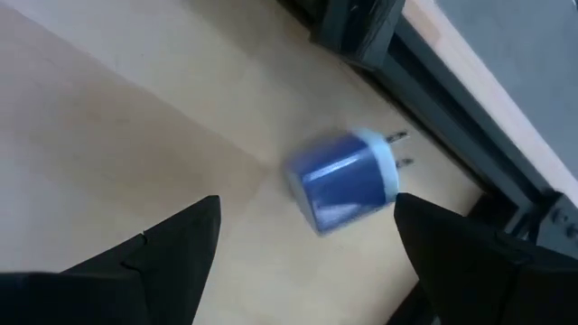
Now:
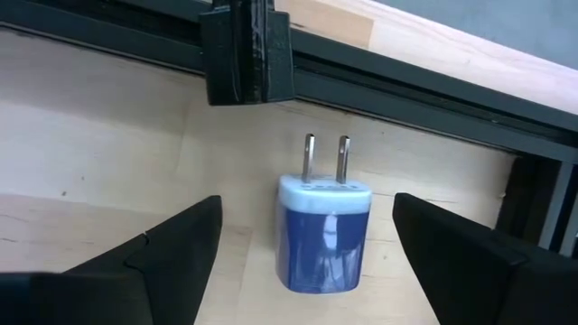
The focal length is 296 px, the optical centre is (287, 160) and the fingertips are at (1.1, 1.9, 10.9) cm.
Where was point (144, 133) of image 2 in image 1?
[219, 38]
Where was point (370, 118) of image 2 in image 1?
[404, 116]
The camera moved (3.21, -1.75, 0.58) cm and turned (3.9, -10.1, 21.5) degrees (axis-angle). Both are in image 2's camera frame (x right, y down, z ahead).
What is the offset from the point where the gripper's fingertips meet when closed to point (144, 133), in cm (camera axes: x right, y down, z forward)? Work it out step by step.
Same point in image 1: (219, 38)
Lens distortion: small
Without the rotation = (219, 38) rotated by (-3.9, 10.1, -21.5) degrees = (238, 86)
Shift in x = 238 - 144 = 94 px
Pixels from centre = 238 - 287 = -49 px
Depth = (focal length × move right - pixels from centre × move ahead) / shift = (296 × 3.21 - (-49) × 0.58) / 94 = (950.16 - (-28.42)) / 94 = 978.58 / 94 = 10.4 cm
Right of the camera = (x - centre x) × depth / focal length = (144 - 287) × 10.4 / 296 = -5.0 cm
Down from the camera = (y - centre y) × depth / focal length = (133 - 160) × 10.4 / 296 = -0.9 cm
Offset = (right, down, depth) - fingertips = (-5.0, -0.9, 10.4) - (1.1, 1.9, 10.9) = (-6.1, -2.8, -0.5) cm
Between the fingers? no
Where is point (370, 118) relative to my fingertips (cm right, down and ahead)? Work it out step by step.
Same point in image 1: (404, 116)
Lens distortion: small
Without the rotation = (404, 116) rotated by (-3.9, 10.1, -21.5) degrees = (443, 81)
Shift in x = 443 - 370 = 73 px
Pixels from centre = 443 - 287 = 156 px
Depth = (focal length × move right - pixels from centre × move ahead) / shift = (296 × 3.21 - 156 × 0.58) / 73 = (950.16 - 90.48) / 73 = 859.68 / 73 = 11.8 cm
Right of the camera = (x - centre x) × depth / focal length = (370 - 287) × 11.8 / 296 = 3.3 cm
Down from the camera = (y - centre y) × depth / focal length = (118 - 160) × 11.8 / 296 = -1.7 cm
Offset = (right, down, depth) - fingertips = (3.3, -1.7, 11.8) - (1.1, 1.9, 10.9) = (2.2, -3.6, 0.9) cm
Between the fingers? no
